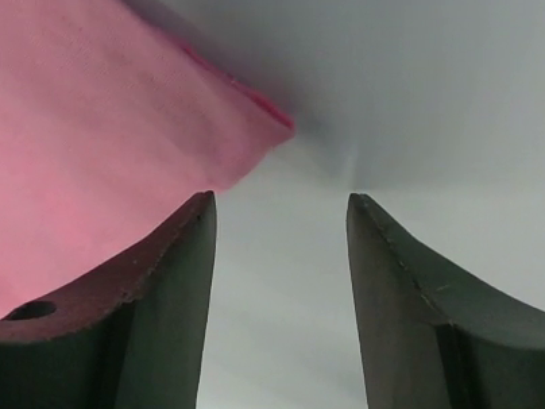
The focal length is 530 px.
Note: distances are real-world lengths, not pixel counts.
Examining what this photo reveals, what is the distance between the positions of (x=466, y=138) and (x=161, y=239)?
0.312 ft

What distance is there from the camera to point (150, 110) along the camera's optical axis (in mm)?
166

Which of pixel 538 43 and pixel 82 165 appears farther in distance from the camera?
pixel 82 165

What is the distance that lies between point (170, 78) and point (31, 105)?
57 millimetres

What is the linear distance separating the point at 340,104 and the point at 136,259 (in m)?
0.08

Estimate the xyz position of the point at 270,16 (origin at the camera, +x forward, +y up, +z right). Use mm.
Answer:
(139, 52, 0)

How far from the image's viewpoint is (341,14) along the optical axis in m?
0.13

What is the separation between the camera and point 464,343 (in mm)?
60

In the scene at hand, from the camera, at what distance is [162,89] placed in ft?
0.53

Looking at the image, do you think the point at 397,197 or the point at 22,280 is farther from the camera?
the point at 22,280

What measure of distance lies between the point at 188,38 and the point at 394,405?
0.370 feet

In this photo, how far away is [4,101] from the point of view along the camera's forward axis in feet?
0.59

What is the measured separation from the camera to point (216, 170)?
17.8cm

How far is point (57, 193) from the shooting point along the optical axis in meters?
0.21

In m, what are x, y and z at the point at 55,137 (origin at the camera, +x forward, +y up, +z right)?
(0.184, 0.025, -0.079)

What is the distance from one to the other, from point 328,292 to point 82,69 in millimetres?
126

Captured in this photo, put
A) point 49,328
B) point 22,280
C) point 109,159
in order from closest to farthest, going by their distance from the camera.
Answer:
point 49,328 < point 109,159 < point 22,280

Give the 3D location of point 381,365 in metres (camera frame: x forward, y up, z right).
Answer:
(0.105, -0.033, 0.023)

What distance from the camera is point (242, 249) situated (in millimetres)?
204

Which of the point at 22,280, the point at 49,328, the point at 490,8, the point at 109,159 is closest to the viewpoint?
the point at 49,328

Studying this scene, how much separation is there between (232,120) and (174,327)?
0.08m

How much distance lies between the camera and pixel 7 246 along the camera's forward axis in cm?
24.0
